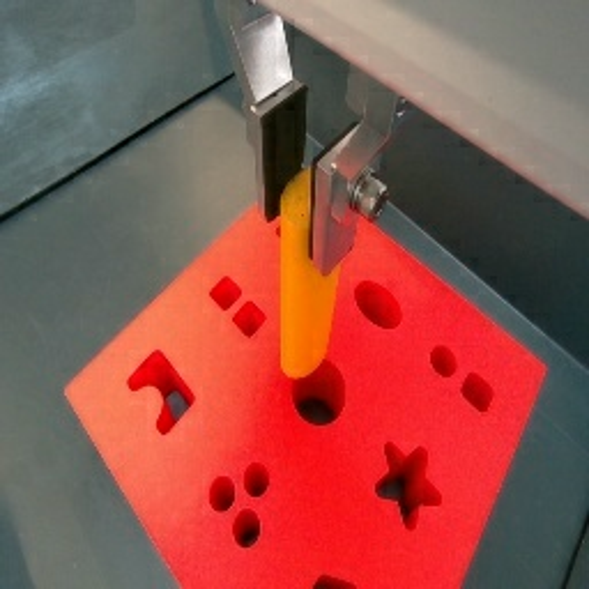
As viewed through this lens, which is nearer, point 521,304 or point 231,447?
point 231,447

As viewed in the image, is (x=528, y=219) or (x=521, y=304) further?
(x=521, y=304)

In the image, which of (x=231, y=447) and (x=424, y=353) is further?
(x=424, y=353)

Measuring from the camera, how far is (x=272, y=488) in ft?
0.67

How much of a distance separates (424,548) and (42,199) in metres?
0.42

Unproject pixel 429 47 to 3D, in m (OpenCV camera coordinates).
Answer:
(0.026, -0.034, 0.066)

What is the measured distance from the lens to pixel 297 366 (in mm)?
219

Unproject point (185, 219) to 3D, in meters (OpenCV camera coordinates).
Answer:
(-0.104, -0.057, 0.363)

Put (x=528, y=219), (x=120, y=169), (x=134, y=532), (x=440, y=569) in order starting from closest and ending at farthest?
(x=440, y=569) < (x=134, y=532) < (x=528, y=219) < (x=120, y=169)

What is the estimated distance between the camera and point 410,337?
25.1 centimetres

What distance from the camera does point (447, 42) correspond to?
63 mm

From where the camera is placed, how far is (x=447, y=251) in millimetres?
349

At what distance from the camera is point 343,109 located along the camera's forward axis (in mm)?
379

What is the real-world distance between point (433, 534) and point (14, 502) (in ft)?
0.90

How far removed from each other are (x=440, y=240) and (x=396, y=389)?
16.6cm

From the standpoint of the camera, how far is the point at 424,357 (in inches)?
9.62

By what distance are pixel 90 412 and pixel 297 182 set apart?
0.17m

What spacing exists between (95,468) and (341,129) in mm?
331

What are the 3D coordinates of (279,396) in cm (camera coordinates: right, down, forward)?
(-0.5, 4.9, 23.0)

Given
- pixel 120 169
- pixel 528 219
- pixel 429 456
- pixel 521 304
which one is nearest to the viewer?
pixel 429 456

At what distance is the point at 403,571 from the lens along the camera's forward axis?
18.9cm

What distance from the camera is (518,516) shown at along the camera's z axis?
248 mm

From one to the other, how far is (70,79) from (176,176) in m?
0.14
